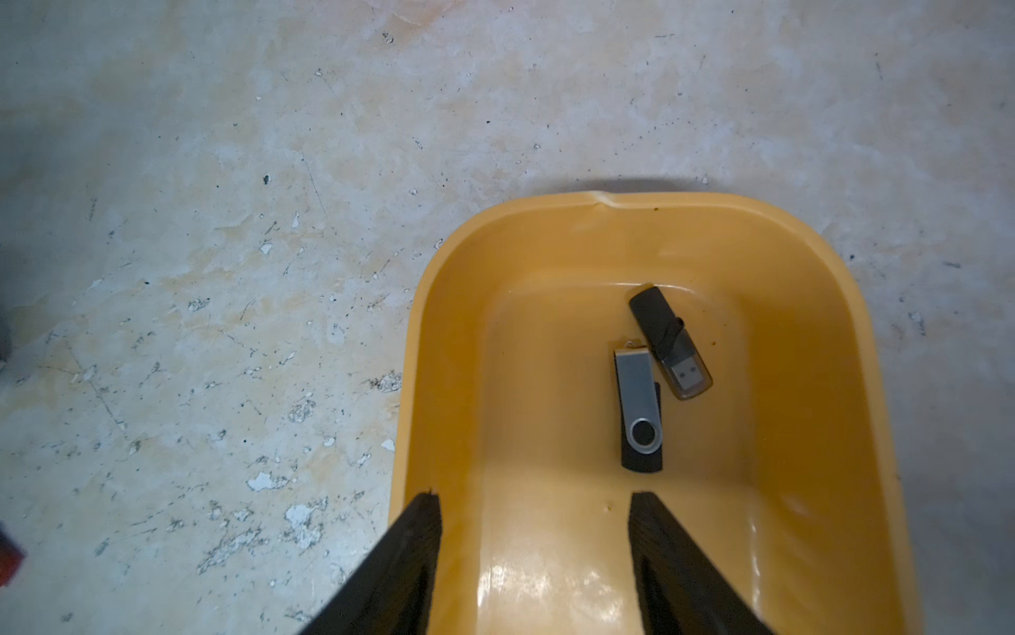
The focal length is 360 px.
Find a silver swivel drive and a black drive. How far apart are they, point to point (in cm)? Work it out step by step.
Silver swivel drive: at (636, 406), depth: about 17.0 cm
Black drive: at (666, 343), depth: about 17.7 cm
Difference across the image: about 3.2 cm
Depth difference = 17.7 - 17.0 = 0.7 cm
Total distance = sqrt(difference across the image^2 + depth difference^2) = sqrt(3.2^2 + 0.7^2) = 3.3 cm
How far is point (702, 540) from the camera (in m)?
0.167
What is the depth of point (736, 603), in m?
0.061
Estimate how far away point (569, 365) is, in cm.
18.8
